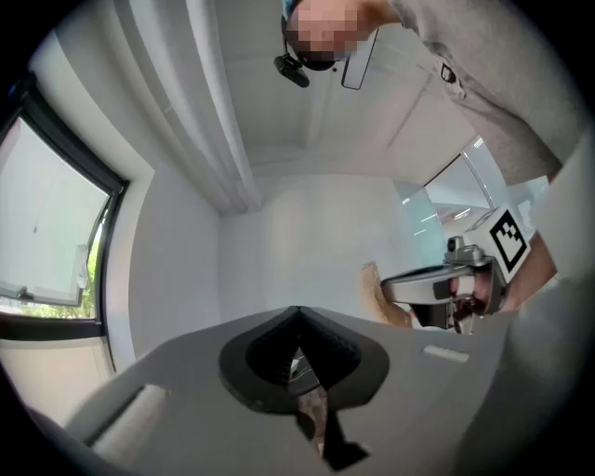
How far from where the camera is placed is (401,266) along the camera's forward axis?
1331mm

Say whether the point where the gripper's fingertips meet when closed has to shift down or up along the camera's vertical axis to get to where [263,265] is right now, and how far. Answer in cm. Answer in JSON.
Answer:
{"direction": "down", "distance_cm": 22.2}

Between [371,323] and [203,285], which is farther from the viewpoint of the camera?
[203,285]

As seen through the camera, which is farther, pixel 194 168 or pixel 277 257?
pixel 277 257

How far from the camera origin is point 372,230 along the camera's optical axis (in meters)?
1.441

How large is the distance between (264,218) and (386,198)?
1.507 metres

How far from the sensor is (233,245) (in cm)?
140.4

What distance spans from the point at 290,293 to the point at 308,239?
557 mm

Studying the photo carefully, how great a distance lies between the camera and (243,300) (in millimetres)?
1261

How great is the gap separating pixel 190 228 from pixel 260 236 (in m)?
0.669

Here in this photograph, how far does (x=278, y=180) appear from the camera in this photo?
1.617 metres

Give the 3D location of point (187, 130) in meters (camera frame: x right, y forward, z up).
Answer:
(-0.640, 0.578, 0.630)

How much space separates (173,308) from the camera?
2.221 ft

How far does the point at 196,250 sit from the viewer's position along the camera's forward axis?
3.414ft

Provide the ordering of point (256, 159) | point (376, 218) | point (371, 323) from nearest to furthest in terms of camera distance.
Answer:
point (371, 323) < point (376, 218) < point (256, 159)

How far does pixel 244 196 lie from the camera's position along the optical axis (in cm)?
135.1

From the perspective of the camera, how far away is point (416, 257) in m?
1.360

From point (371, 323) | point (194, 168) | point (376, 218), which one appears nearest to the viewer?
point (371, 323)

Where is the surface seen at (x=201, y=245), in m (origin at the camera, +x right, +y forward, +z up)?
(-0.851, 1.119, -0.075)

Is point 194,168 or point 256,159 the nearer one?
point 194,168

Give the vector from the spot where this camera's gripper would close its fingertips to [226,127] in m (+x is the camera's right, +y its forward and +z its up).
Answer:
(-0.420, 0.542, 0.703)

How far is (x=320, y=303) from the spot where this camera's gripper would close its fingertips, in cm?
128.9

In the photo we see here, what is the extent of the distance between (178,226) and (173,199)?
0.196 meters

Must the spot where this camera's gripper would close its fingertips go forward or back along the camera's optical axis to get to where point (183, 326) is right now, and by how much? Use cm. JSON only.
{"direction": "forward", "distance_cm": 61.0}

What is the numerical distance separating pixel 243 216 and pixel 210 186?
48.6cm

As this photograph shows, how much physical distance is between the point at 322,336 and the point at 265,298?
52.64 inches

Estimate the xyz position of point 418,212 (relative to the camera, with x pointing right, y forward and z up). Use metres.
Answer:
(1.654, 1.526, 0.341)
